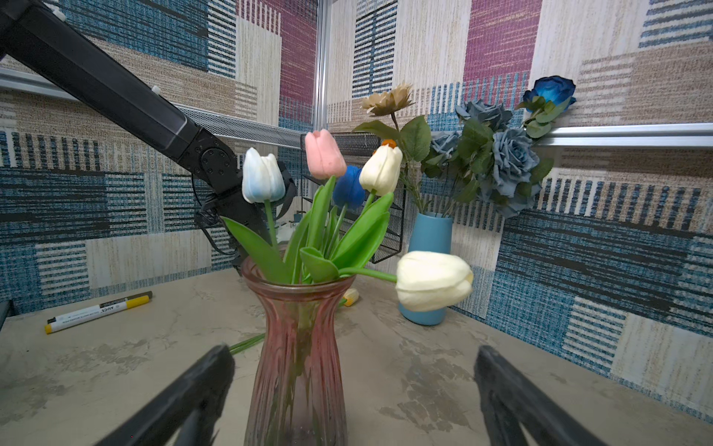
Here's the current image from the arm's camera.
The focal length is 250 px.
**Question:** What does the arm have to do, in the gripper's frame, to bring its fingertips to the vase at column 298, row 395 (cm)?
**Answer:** Left: 4.3 cm / down: 12.6 cm / forward: 6.2 cm

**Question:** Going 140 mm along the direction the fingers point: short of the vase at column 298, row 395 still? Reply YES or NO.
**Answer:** NO

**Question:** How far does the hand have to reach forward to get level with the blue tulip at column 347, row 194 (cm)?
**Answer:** 18.8 cm

